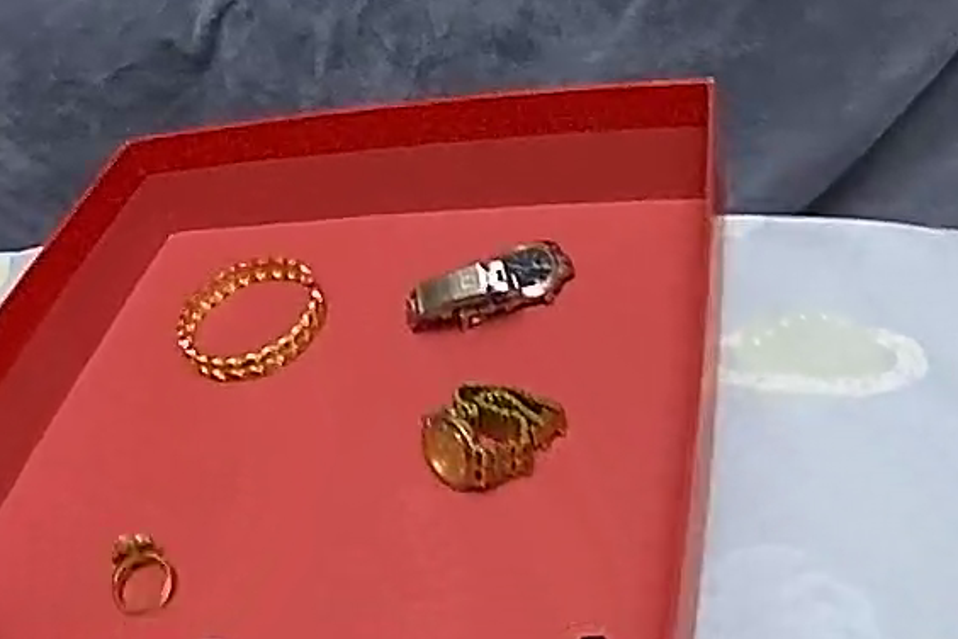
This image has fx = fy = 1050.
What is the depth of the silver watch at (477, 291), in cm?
35.4
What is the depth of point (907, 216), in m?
0.695
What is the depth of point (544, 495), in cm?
29.1
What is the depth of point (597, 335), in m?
0.330
